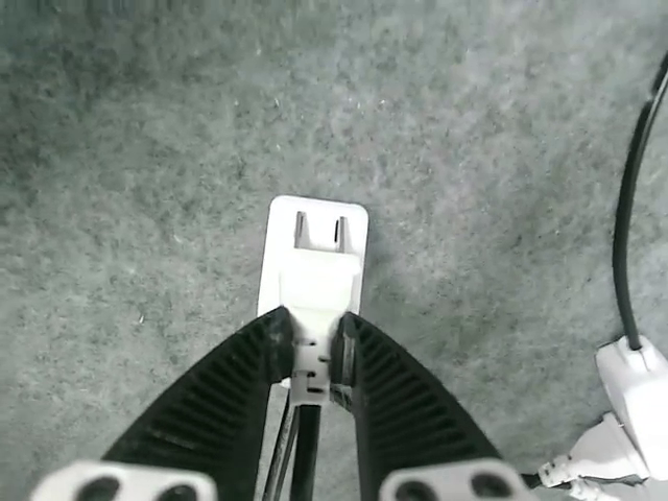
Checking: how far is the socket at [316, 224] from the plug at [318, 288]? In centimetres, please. approximately 3.1 cm
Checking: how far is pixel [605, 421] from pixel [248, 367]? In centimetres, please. approximately 16.3 cm
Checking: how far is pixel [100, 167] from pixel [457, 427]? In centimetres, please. approximately 12.9 cm
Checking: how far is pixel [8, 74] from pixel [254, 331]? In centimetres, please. approximately 10.6 cm
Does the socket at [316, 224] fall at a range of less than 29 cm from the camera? yes
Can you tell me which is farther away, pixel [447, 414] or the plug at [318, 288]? the plug at [318, 288]
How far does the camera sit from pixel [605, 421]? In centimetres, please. approximately 19.4 cm
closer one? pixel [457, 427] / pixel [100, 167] pixel [457, 427]
